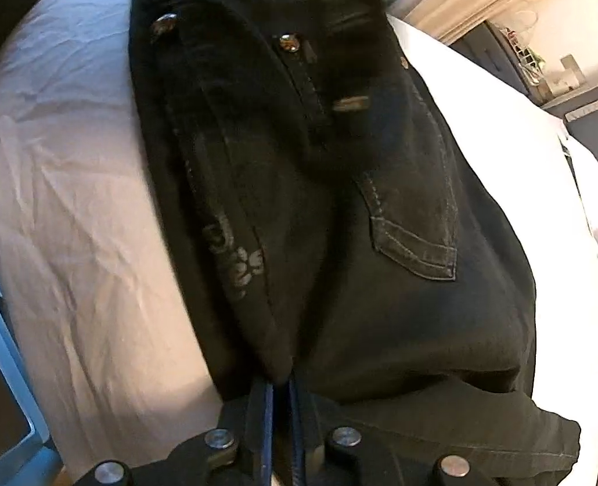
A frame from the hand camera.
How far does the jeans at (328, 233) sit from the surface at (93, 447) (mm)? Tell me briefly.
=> About 130 millimeters, straight-line.
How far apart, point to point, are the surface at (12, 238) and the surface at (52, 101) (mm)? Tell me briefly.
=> Approximately 65 millimeters.
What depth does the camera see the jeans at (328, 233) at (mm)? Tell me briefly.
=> 151 millimeters.
